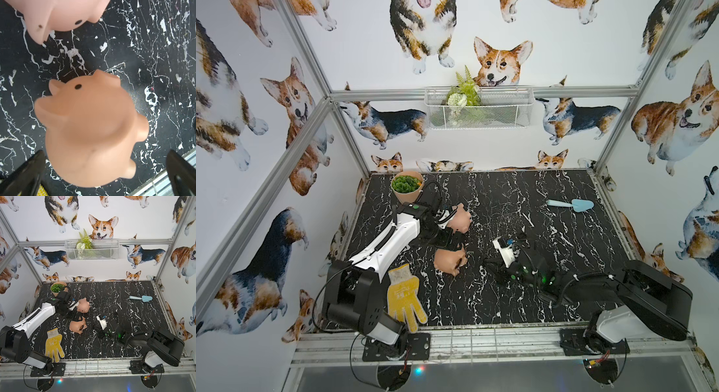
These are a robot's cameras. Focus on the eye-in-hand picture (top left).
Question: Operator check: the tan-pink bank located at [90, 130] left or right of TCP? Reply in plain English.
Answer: From the hand's current position, the tan-pink bank located at [90, 130] is to the left.

